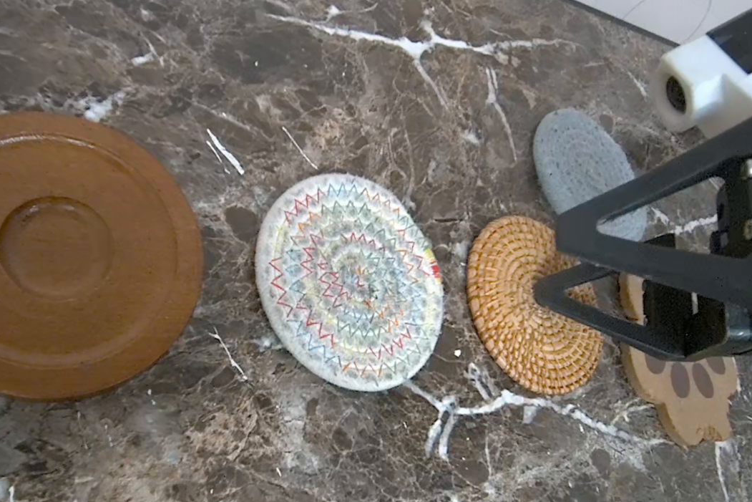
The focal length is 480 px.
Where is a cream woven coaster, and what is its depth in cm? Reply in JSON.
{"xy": [348, 273], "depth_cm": 24.0}
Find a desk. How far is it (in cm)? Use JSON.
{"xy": [300, 480], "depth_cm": 21.0}
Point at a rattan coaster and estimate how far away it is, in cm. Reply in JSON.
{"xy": [522, 324], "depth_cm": 28.3}
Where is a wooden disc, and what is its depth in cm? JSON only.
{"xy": [39, 253], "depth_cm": 18.5}
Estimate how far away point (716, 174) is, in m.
0.185
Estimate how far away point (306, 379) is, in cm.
22.4
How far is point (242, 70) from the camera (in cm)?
25.5
